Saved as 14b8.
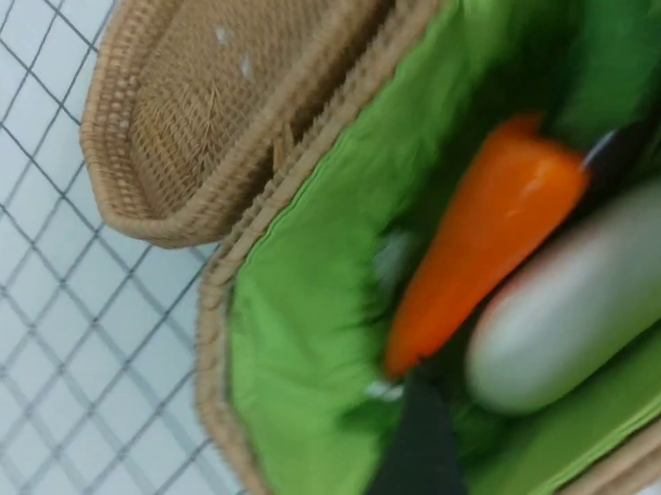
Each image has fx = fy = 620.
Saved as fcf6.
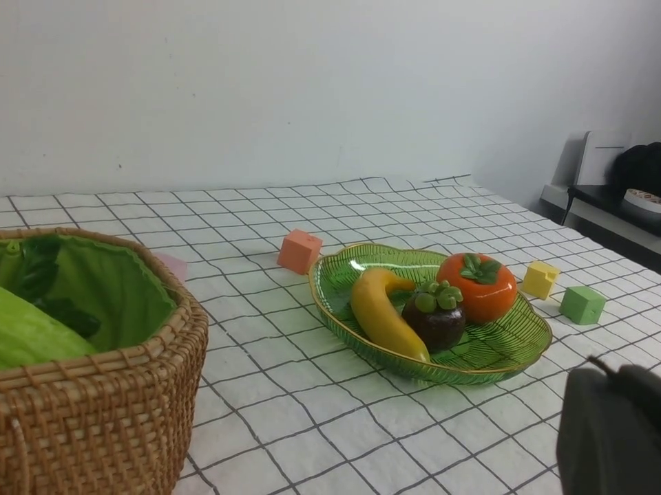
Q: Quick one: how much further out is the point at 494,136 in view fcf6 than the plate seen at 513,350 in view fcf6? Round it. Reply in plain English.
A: The depth of the point at 494,136 in view fcf6 exceeds that of the plate seen at 513,350 in view fcf6 by 58 centimeters.
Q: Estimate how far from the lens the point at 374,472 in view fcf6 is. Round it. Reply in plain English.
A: The point at 374,472 in view fcf6 has a depth from the camera of 45 centimeters.
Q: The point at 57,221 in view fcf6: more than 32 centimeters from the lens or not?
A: yes
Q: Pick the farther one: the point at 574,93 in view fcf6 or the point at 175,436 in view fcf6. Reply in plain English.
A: Looking at the point at 574,93 in view fcf6 and the point at 175,436 in view fcf6, the one further back is the point at 574,93 in view fcf6.
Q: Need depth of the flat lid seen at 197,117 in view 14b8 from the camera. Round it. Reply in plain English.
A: From the lens, the flat lid seen at 197,117 in view 14b8 is about 36 centimeters away.
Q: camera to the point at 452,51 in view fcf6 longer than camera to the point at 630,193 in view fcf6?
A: no
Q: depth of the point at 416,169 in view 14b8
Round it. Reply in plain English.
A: The distance between the lens and the point at 416,169 in view 14b8 is 27 centimeters.
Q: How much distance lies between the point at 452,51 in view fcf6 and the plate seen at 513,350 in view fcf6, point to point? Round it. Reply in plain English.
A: The Euclidean distance from the point at 452,51 in view fcf6 to the plate seen at 513,350 in view fcf6 measures 60 centimeters.
